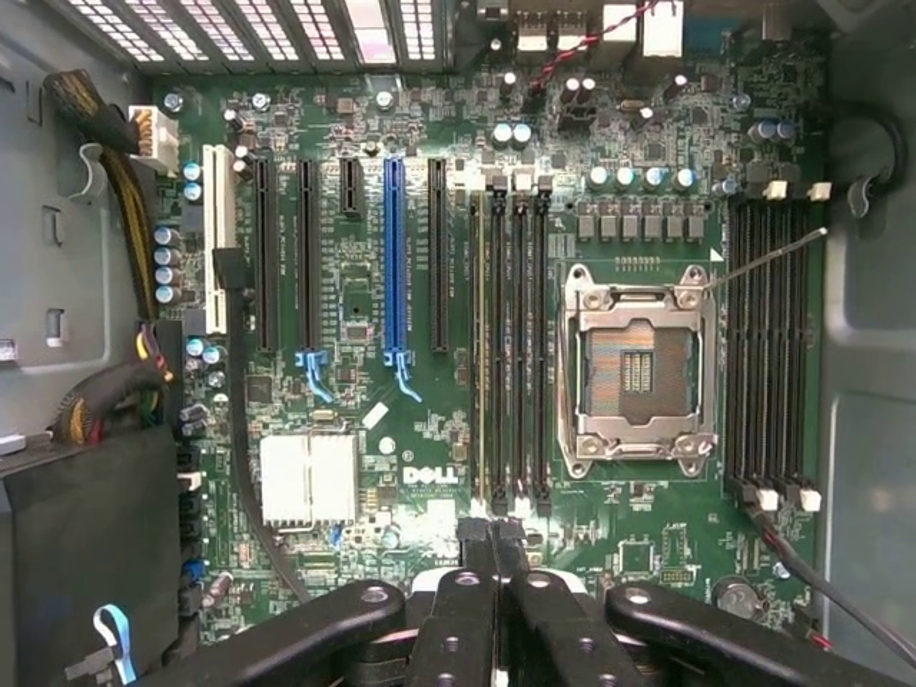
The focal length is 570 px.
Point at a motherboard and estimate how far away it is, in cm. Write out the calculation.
Pixel: (501, 328)
Edges: (188, 344), (819, 328)
Span in the image = sqrt((819 - 188)^2 + (344 - 328)^2) = 631 px
True span: about 30.5 cm
Depth = focal length * true span / span in the image = 570 * 30.5 / 631 = 27.6 cm
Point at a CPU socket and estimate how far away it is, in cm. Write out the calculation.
Pixel: (637, 344)
Edges: (636, 285), (636, 460)
Span in the image = 460 - 285 = 175 px
True span: about 8.4 cm
Depth = focal length * true span / span in the image = 570 * 8.4 / 175 = 27.4 cm
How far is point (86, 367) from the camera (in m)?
0.23
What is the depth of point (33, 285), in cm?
20.2
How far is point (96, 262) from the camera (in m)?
0.24
